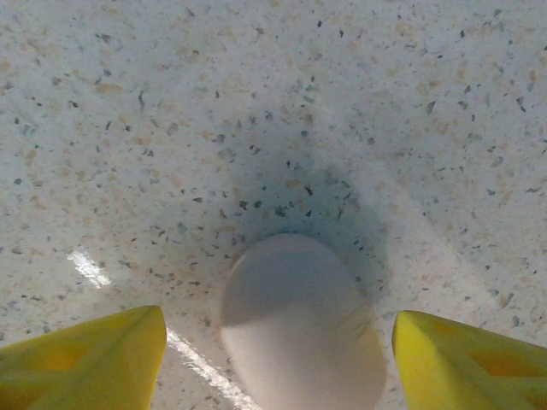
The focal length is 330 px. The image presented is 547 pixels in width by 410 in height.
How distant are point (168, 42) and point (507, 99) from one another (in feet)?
0.352

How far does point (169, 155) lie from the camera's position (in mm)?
106

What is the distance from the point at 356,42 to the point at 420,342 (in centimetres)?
8.5

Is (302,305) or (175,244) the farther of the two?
(175,244)

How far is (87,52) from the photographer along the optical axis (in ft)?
0.328

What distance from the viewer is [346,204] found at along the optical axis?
11.0 cm

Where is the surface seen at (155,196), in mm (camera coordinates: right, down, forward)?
(-38, -2, 108)

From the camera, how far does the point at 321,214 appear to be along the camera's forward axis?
110 mm

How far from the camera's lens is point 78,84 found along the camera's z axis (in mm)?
102

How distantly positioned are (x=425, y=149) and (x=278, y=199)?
0.050 metres

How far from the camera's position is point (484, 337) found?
0.070 meters

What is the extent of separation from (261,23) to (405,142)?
0.190 feet

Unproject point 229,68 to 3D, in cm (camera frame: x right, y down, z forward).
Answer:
(-1.3, -4.2, 10.2)

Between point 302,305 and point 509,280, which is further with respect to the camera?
point 509,280

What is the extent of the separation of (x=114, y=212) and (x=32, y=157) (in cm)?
3.1

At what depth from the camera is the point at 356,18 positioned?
10.0 cm

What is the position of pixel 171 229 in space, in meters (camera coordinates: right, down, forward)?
(-0.034, 0.008, 0.110)

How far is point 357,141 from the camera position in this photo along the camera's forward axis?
0.106 meters

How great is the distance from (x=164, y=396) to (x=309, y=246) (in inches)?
3.14

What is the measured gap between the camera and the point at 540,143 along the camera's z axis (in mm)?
107
